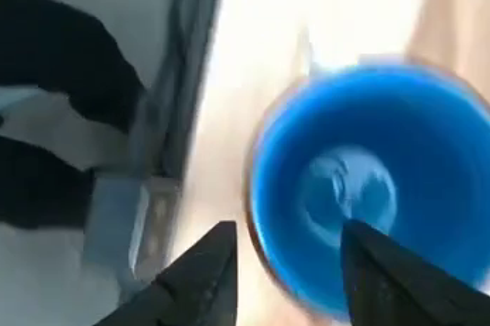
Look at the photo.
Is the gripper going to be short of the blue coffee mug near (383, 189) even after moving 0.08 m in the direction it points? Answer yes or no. yes
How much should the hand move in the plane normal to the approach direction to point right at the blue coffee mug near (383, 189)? 0.056 m right, 0.037 m down
